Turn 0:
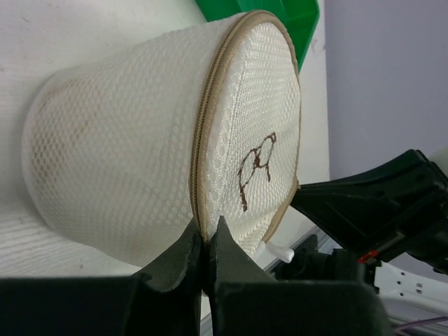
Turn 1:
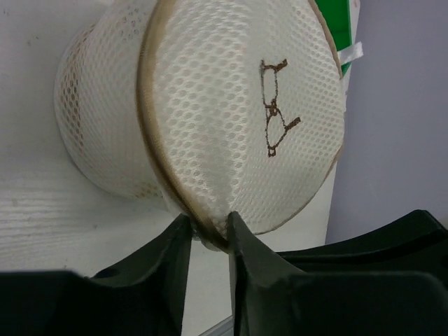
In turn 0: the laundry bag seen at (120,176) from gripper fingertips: 0.052 metres
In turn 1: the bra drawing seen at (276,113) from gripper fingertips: 0.066 metres
